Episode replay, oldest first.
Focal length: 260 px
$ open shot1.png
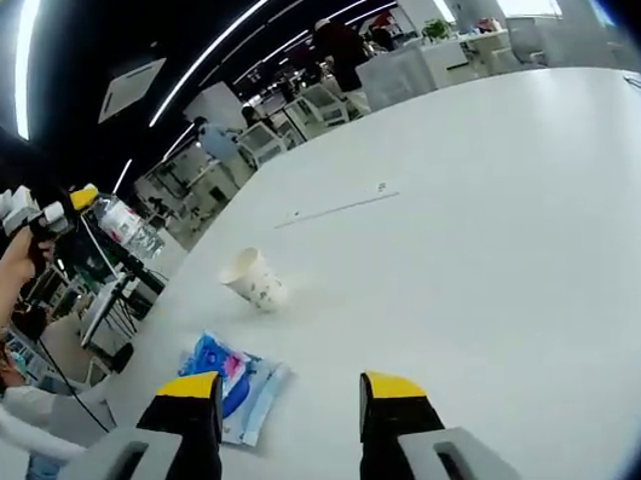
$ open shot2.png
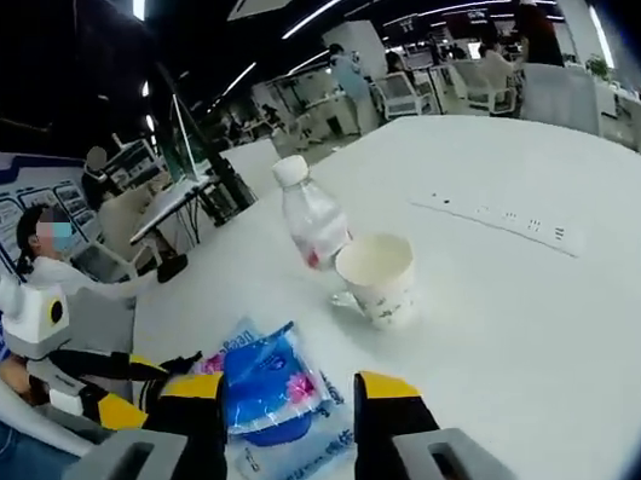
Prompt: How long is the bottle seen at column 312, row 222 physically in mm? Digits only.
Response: 103

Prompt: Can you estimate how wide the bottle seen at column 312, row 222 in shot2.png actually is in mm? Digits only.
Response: 50

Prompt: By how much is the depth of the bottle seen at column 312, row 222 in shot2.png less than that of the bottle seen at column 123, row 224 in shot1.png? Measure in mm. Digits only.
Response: 120

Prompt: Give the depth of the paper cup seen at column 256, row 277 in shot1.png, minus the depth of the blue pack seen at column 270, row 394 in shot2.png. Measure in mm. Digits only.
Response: 117

